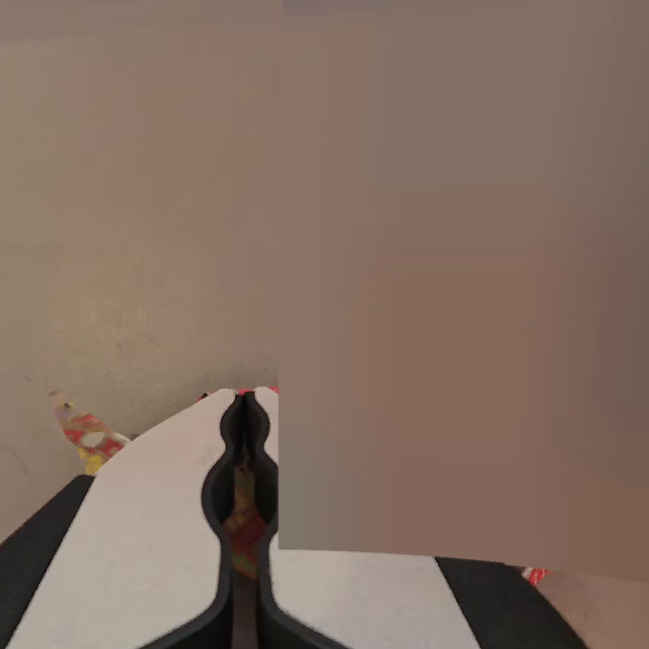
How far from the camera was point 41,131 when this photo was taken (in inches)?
6.31

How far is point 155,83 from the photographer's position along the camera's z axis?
0.548 ft

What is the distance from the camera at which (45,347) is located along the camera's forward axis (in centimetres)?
14.2

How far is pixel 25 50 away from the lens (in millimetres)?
167

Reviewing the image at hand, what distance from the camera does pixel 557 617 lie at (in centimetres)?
6.7

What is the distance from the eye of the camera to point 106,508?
3.04 inches

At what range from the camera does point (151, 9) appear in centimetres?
17.3

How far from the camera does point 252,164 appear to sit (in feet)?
0.53

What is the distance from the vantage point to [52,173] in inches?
6.18
